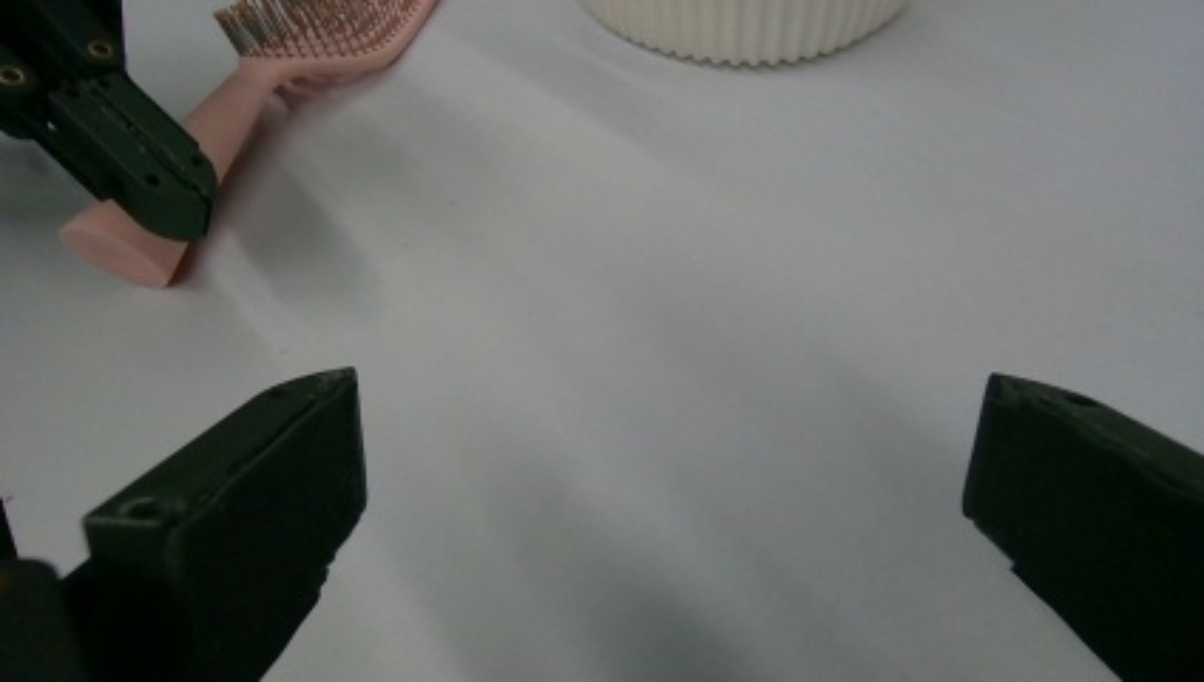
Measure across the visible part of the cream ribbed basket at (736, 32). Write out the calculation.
Physical size ≈ 9.7 cm
Opposite edges: (617, 32), (870, 32)
Apparent size = 870 - 617 = 253 px
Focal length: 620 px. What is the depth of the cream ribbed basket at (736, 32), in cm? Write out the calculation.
Distance = focal length × physical size / apparent size = 620 × 9.7 / 253 = 23.8 cm
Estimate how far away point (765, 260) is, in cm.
18.2
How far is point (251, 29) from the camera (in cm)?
26.7
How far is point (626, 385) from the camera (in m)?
0.165
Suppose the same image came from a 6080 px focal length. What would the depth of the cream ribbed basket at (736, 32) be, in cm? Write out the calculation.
Distance = focal length × physical size / apparent size = 6080 × 9.7 / 253 = 233.1 cm
